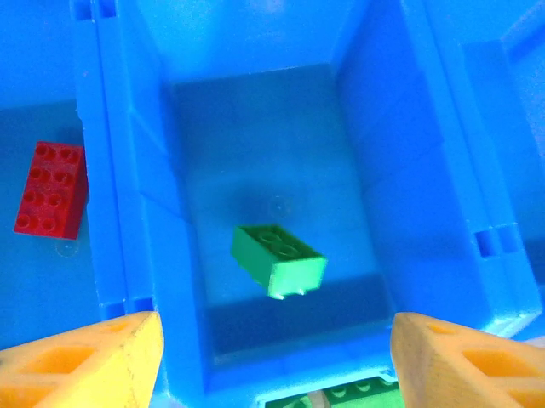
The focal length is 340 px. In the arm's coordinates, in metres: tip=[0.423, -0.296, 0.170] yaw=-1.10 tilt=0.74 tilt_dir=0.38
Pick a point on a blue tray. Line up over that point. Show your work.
Blue tray: pixel (128, 170)
Where the gripper would land: (259, 291)
Offset right in the picture ≈ -0.060 m
Offset up in the picture ≈ 0.051 m
Picture right, in the arm's axes = (cos(yaw), sin(yaw)) = (cos(-1.10), sin(-1.10)) = (0.454, -0.891)
Picture up, in the arm's axes = (-sin(yaw), cos(yaw)) = (0.891, 0.454)
Move = offset right × picture right + offset up × picture up = -0.060 × (0.454, -0.891) + 0.051 × (0.891, 0.454) = (0.018, 0.077) m
New position = tip + move = (0.423, -0.296) + (0.018, 0.077) = (0.441, -0.219) m
Length of the move = √(0.018² + 0.077²) = 0.079 m
Lined up to begin with (within 0.02 m)? 0.079 ≥ 0.02, so no
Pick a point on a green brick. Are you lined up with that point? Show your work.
Green brick: pixel (278, 263)
Where the gripper would land: (259, 291)
Offset right in the picture ≈ 0.007 m
Offset up in the picture ≈ 0.016 m
Picture right, in the arm's axes = (cos(yaw), sin(yaw)) = (cos(-1.10), sin(-1.10)) = (0.454, -0.891)
Picture up, in the arm's axes = (-sin(yaw), cos(yaw)) = (0.891, 0.454)
Move = offset right × picture right + offset up × picture up = 0.007 × (0.454, -0.891) + 0.016 × (0.891, 0.454) = (0.017, 0.001) m
New position = tip + move = (0.423, -0.296) + (0.017, 0.001) = (0.440, -0.295) m
Length of the move = √(0.017² + 0.001²) = 0.017 m
Lined up (within 0.02 m)? 0.017 < 0.02, so yes
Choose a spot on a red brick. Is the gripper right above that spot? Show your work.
Red brick: pixel (51, 189)
Where the gripper would land: (259, 291)
Offset right in the picture ≈ -0.141 m
Offset up in the picture ≈ 0.064 m
Picture right, in the arm's axes = (cos(yaw), sin(yaw)) = (cos(-1.10), sin(-1.10)) = (0.454, -0.891)
Picture up, in the arm's axes = (-sin(yaw), cos(yaw)) = (0.891, 0.454)
Move = offset right × picture right + offset up × picture up = -0.141 × (0.454, -0.891) + 0.064 × (0.891, 0.454) = (-0.007, 0.155) m
New position = tip + move = (0.423, -0.296) + (-0.007, 0.155) = (0.416, -0.141) m
Length of the move = √((-0.007)² + 0.155²) = 0.155 m
Lined up (within 0.02 m)? 0.155 ≥ 0.02, so no
